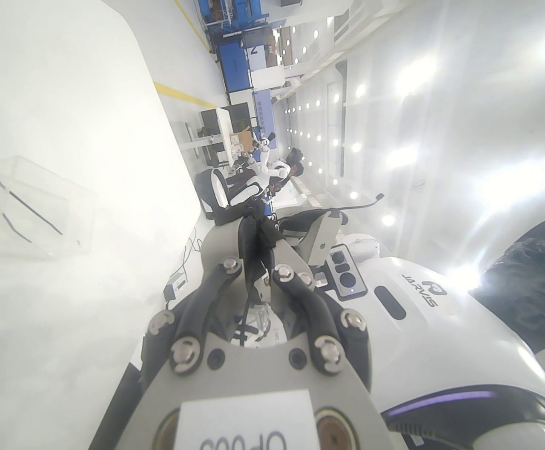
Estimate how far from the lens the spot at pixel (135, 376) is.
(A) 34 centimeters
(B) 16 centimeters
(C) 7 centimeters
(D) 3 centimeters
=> A
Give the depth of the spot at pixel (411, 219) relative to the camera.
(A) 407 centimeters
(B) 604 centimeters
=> A
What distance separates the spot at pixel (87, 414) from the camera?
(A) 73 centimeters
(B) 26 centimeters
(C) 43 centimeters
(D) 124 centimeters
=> B
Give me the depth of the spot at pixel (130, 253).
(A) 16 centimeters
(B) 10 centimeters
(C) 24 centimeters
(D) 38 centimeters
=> D
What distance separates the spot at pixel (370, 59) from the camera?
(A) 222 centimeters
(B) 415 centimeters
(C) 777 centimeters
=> B
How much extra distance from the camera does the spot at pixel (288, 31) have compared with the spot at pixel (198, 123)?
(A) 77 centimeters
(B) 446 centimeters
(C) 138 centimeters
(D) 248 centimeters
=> D
